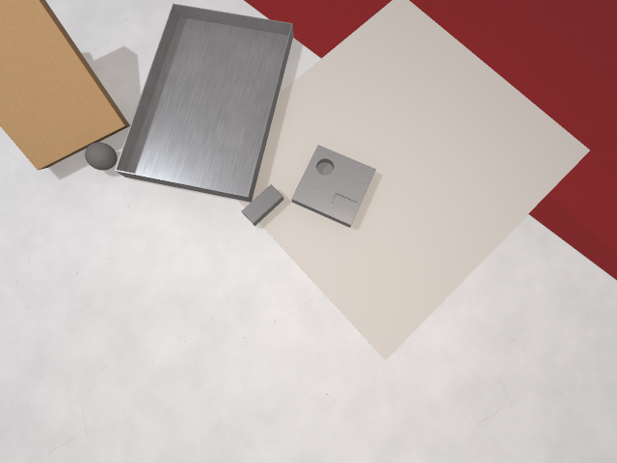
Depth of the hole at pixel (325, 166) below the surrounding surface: 1.3 cm
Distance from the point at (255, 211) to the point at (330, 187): 11.1 cm
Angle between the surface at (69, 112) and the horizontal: 34 deg
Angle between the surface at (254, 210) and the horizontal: 0 deg
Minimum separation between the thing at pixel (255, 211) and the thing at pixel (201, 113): 0.6 cm
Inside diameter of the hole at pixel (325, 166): 2.6 cm
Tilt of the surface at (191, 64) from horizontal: 0 deg
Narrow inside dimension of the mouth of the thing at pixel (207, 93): 19.4 cm
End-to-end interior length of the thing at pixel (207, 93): 28.8 cm
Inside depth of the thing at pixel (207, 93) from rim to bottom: 2.4 cm
